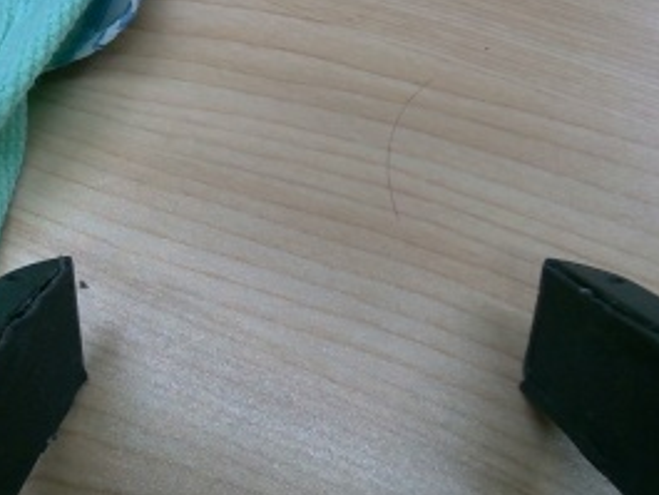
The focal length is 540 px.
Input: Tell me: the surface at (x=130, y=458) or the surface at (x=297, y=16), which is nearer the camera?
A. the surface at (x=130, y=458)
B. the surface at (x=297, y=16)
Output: A. the surface at (x=130, y=458)
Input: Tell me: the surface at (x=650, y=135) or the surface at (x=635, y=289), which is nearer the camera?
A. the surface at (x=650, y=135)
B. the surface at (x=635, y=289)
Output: B. the surface at (x=635, y=289)
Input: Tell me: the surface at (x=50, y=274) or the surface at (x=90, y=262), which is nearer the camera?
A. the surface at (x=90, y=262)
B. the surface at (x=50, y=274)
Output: B. the surface at (x=50, y=274)
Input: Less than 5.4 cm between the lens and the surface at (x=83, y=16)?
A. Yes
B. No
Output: B. No
